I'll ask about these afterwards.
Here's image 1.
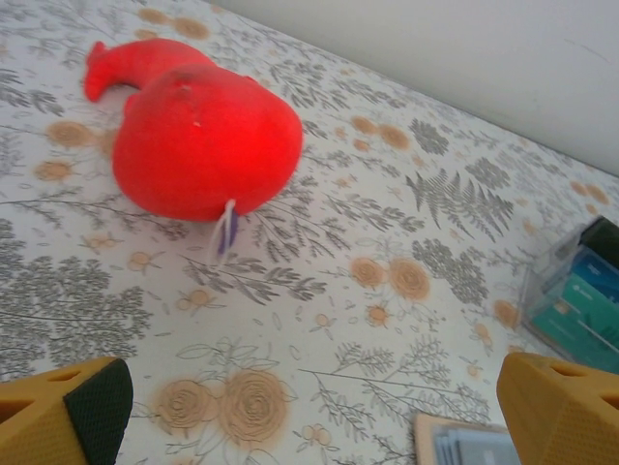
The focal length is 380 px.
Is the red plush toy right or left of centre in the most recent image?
left

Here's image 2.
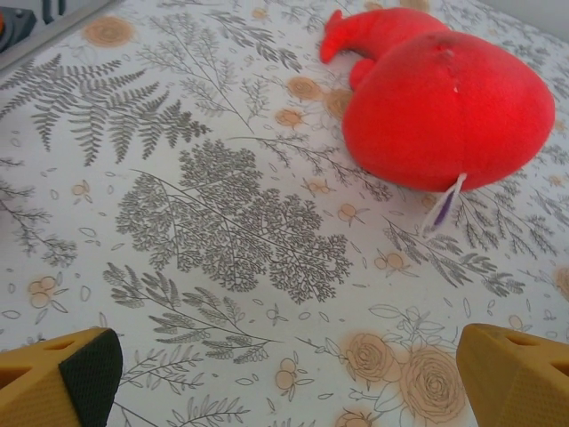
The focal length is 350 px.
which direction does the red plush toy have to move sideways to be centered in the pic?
left

